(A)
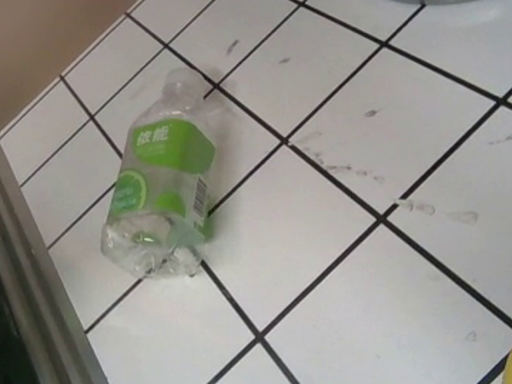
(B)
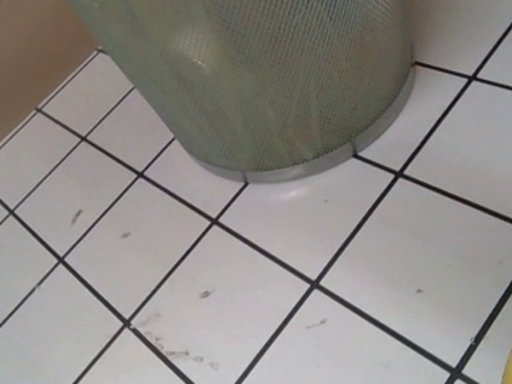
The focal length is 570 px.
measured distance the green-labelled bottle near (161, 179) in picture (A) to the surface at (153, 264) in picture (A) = 0.058 m
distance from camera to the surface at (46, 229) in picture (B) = 0.498 m
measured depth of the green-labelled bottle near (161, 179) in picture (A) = 0.365 m
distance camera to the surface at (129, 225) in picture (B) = 0.465 m
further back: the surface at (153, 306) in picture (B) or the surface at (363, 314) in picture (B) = the surface at (153, 306) in picture (B)
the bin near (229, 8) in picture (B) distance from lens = 0.304 m
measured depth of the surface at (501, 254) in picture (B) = 0.349 m
